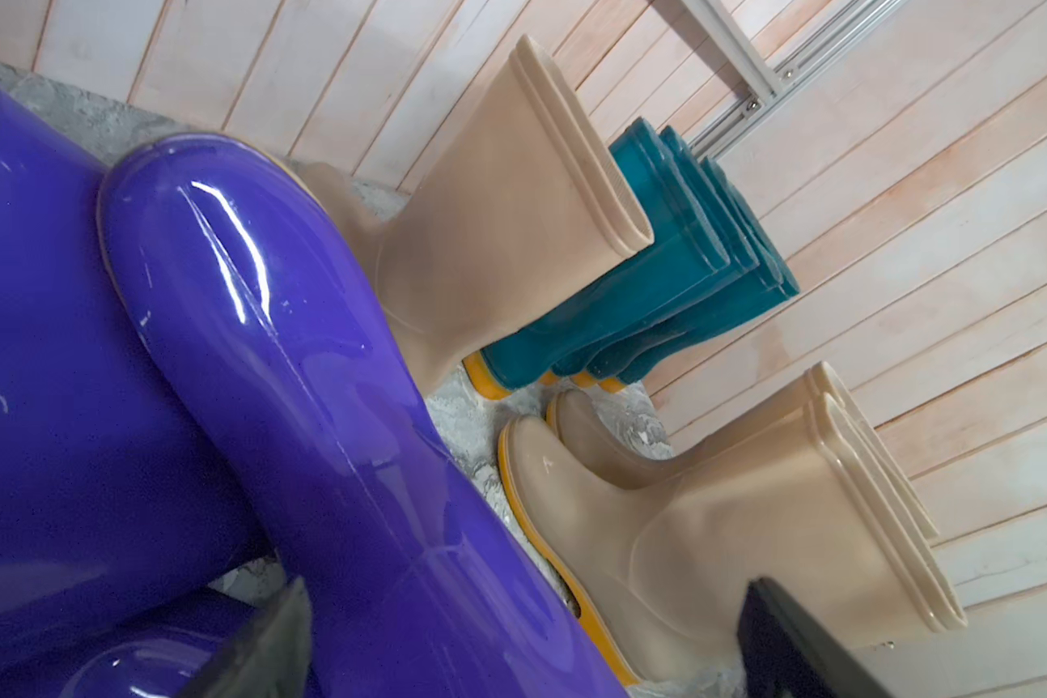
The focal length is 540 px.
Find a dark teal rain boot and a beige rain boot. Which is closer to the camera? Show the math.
Dark teal rain boot: pixel (645, 283), depth ≈ 47.0 cm
Beige rain boot: pixel (779, 509), depth ≈ 39.0 cm
Comparison: 39.0 < 47.0
Answer: beige rain boot
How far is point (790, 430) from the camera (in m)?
0.397
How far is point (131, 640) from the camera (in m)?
0.187
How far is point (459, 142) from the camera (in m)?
0.396
